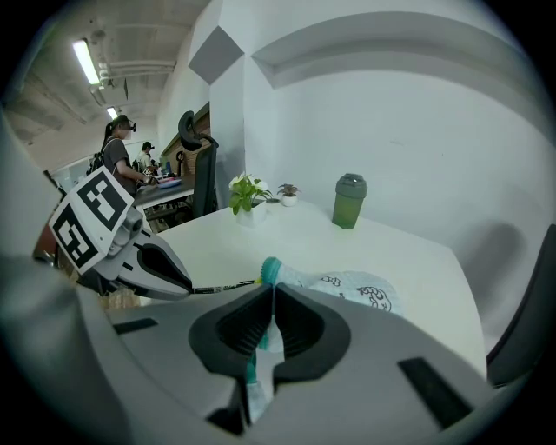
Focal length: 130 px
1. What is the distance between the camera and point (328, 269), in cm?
around 23.0 cm
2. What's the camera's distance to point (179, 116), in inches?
around 49.5 in
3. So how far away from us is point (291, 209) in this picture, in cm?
around 48.1 cm
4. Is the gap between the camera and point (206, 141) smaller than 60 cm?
no
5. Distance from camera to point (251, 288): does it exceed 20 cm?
no
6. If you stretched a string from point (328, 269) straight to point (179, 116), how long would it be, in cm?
around 233.3 cm
